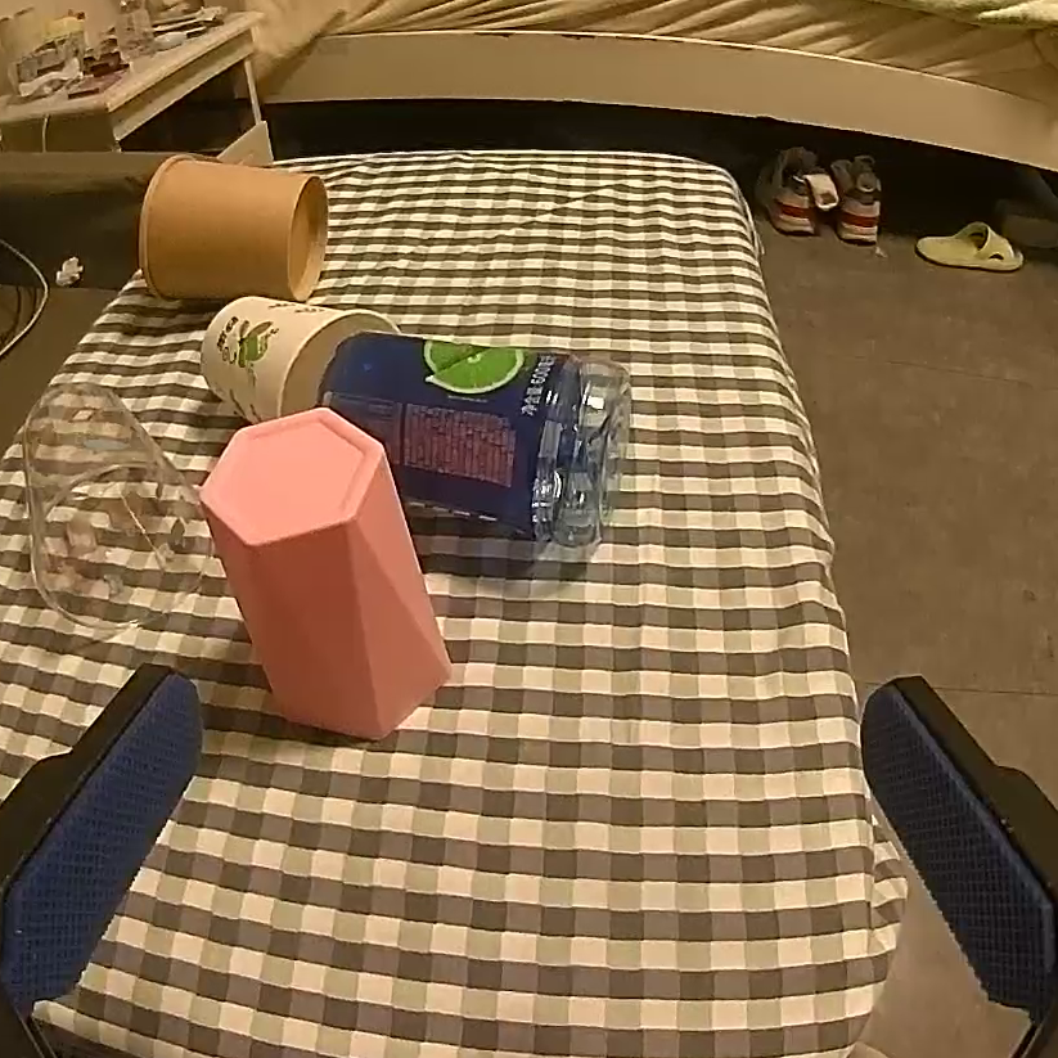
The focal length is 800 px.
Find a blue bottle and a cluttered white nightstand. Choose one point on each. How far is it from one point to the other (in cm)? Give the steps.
Blue bottle: at (518, 439), depth: about 26.7 cm
Cluttered white nightstand: at (89, 120), depth: about 96.2 cm
Offset across the image: about 80.9 cm
Depth offset = 96.2 - 26.7 = 69.5 cm
Distance = sqrt(offset across the image^2 + depth offset^2) = sqrt(80.9^2 + 69.5^2) = 106.7 cm
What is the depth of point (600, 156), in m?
0.566
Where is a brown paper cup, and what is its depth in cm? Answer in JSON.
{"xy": [225, 230], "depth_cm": 38.6}
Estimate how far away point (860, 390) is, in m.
1.154
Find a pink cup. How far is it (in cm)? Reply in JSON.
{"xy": [304, 503], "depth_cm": 20.1}
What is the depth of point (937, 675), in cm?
79.5
